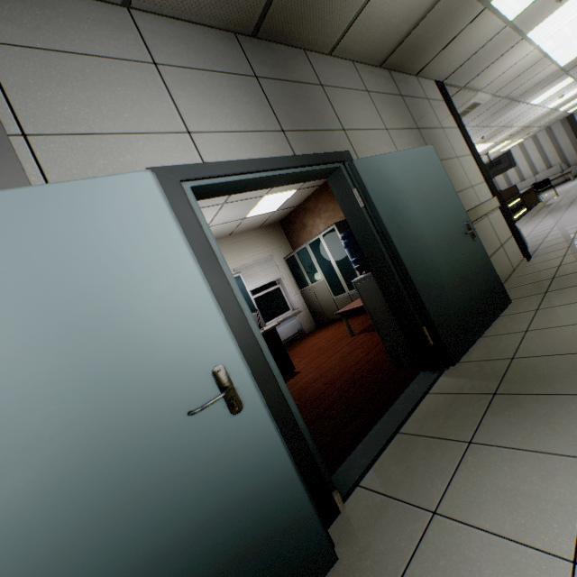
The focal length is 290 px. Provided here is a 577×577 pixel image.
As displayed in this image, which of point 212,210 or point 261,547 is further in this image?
point 212,210

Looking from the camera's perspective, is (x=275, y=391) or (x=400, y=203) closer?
(x=275, y=391)

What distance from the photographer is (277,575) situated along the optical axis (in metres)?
1.20

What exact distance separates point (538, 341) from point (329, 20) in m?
3.31

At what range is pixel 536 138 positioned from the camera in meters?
17.1

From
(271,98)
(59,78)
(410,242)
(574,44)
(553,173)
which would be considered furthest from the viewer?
(553,173)

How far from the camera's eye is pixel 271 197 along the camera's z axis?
6.34m

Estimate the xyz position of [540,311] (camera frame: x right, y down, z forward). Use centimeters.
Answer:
(246, 22, 282)

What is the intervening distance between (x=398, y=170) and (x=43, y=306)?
295 cm

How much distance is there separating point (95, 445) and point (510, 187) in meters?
14.0

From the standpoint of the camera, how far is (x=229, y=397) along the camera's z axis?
1.27 meters

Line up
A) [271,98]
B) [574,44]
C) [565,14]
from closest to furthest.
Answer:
[271,98] → [565,14] → [574,44]

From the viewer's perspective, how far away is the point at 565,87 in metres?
9.38

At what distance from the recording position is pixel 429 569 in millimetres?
1151

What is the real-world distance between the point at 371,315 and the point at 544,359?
1.43 meters

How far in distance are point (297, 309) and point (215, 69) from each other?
6383 millimetres

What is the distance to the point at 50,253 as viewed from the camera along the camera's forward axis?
1.10 meters

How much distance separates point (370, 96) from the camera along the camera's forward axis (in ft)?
10.9

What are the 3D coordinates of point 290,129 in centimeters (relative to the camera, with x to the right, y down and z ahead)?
(2, -131, 237)

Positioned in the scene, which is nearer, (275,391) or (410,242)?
(275,391)

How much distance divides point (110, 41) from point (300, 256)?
20.3 ft

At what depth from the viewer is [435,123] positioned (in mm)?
4195

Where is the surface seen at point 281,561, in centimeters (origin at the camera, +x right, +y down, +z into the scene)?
(-3, 115, 122)
